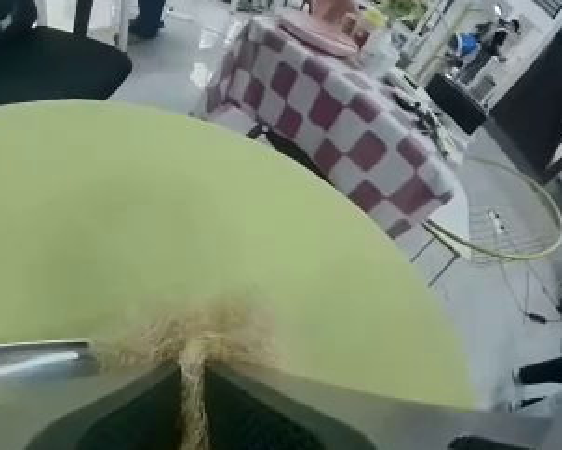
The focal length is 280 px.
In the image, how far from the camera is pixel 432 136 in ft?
2.284

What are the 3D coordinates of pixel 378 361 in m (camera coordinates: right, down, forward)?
(0.070, 0.091, 0.187)

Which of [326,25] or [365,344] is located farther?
[326,25]

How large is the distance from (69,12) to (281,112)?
85.80 inches

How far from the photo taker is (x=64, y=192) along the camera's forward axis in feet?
0.444

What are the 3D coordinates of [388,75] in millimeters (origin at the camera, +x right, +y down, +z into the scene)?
(331, -426, 795)

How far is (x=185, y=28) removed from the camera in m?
2.026

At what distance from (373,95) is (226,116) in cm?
45.1

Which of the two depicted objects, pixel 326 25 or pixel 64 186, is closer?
pixel 64 186

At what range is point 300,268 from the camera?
0.195 m

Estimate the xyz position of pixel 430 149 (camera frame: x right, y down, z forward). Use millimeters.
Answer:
(345, -165, 639)

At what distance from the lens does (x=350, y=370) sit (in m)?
0.173

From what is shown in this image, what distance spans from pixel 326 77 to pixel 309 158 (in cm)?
21.8

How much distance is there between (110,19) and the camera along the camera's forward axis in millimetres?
1630

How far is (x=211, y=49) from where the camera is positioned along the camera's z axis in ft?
6.508

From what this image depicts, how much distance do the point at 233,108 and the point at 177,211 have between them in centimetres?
78.1

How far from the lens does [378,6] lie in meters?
0.654

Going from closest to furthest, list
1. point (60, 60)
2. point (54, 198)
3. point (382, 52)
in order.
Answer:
point (54, 198) → point (60, 60) → point (382, 52)

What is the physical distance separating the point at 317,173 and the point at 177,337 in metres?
0.723

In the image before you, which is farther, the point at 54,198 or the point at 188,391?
the point at 54,198

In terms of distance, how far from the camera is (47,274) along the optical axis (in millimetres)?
109

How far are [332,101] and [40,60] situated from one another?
0.796m

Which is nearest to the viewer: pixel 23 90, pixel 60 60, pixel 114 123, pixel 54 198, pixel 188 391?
pixel 188 391
